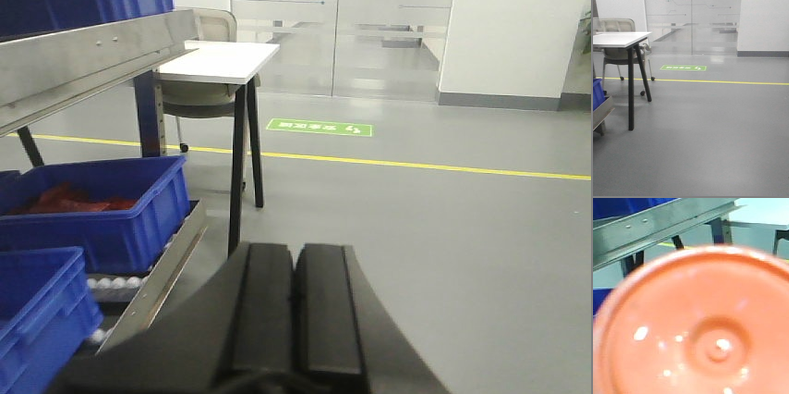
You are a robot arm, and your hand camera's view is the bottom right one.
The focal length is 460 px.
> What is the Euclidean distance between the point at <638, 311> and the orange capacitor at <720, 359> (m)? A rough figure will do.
Somewhere around 0.02 m.
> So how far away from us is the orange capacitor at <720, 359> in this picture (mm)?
Estimated at 86 mm.
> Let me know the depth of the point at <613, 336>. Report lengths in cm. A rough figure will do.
Roughly 9 cm from the viewpoint.
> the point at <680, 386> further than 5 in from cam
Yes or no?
no
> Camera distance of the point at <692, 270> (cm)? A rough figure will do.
It's roughly 9 cm from the lens.
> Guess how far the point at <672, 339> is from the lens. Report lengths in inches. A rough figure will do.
Approximately 3 in.
